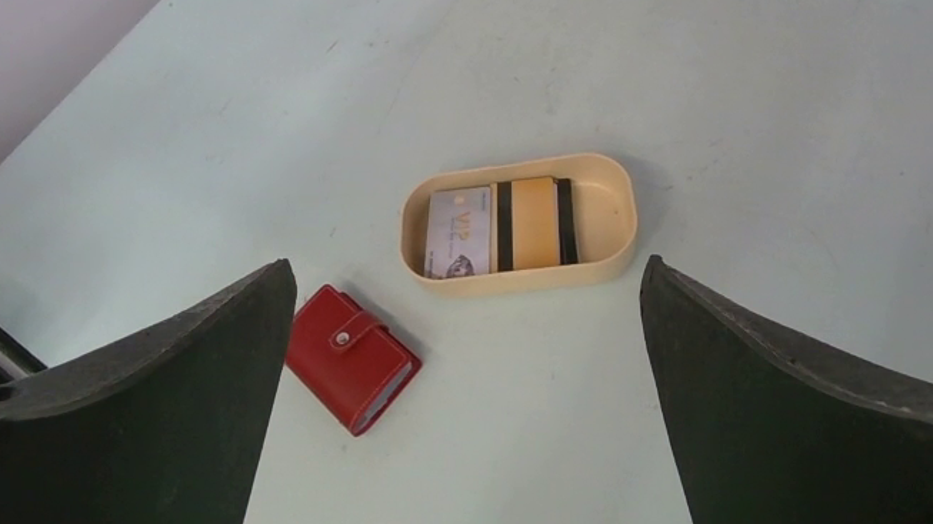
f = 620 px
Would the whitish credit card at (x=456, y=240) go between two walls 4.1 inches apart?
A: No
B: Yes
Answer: B
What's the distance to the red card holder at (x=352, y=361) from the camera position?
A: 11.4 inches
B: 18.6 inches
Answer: B
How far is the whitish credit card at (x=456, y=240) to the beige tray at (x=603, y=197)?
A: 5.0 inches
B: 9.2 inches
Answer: A
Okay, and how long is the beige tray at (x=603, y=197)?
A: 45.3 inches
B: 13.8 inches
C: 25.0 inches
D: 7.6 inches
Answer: D
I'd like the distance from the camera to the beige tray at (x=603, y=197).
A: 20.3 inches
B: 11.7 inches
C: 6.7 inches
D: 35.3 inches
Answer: A
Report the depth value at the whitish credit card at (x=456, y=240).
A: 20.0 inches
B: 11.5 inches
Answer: A
